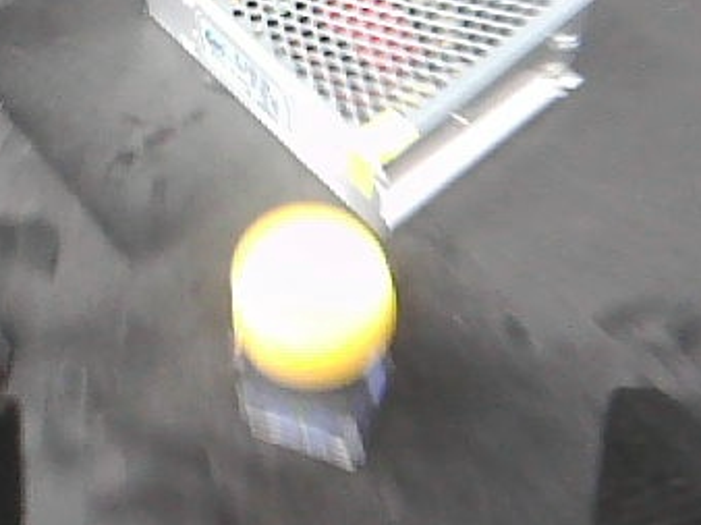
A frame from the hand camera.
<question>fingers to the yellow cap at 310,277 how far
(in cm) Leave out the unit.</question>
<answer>12.6</answer>
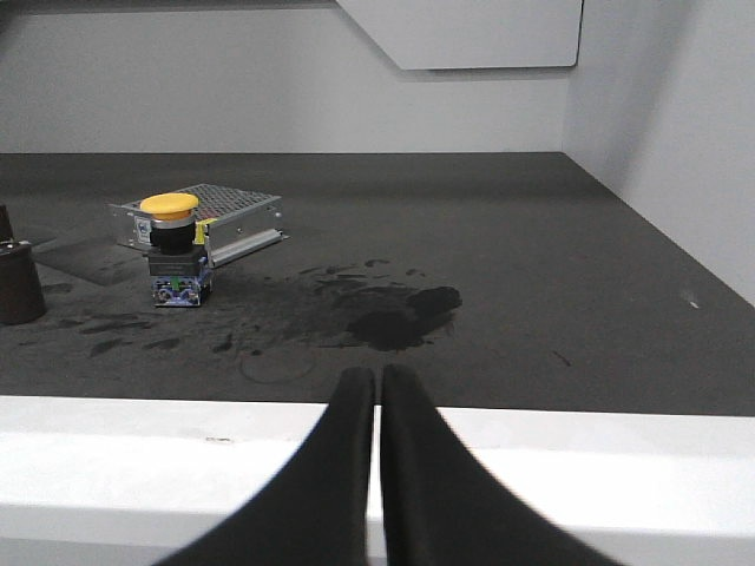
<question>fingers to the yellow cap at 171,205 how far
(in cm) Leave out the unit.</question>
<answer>31.6</answer>
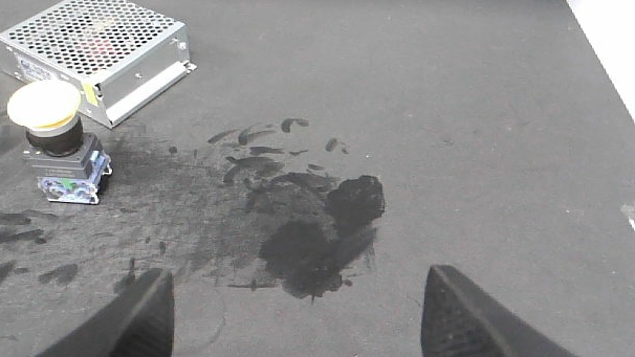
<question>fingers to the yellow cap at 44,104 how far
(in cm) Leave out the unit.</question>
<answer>23.8</answer>
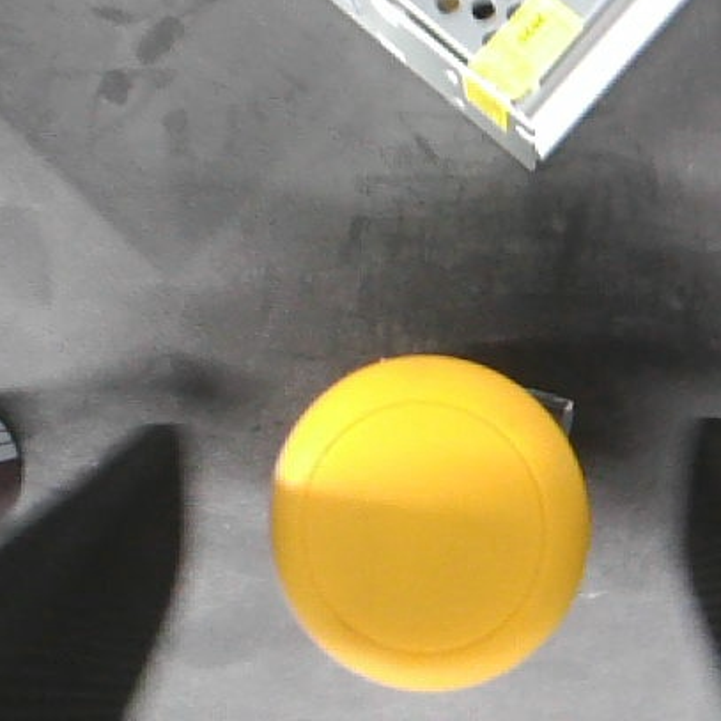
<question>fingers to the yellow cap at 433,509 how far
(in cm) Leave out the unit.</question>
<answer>1.1</answer>
